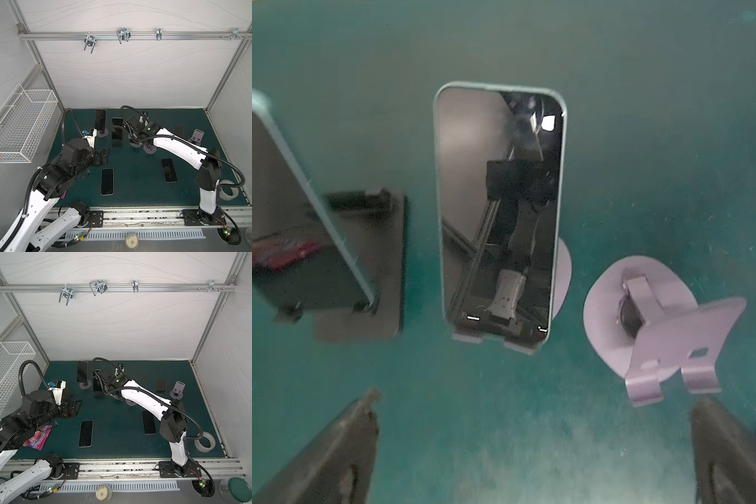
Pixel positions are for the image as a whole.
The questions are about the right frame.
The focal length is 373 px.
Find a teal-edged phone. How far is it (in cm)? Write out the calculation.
Position in the image: (499, 208)
Endpoints: (499, 338), (500, 86)
Size in pixels = √((500 − 499)² + (338 − 86)²) = 252 px
Physical size ≈ 14.4 cm
Depth = focal length × physical size / size in pixels = 373 × 14.4 / 252 = 21.3 cm
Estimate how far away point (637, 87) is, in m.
0.342
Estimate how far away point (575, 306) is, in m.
0.291
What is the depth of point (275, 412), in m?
0.284
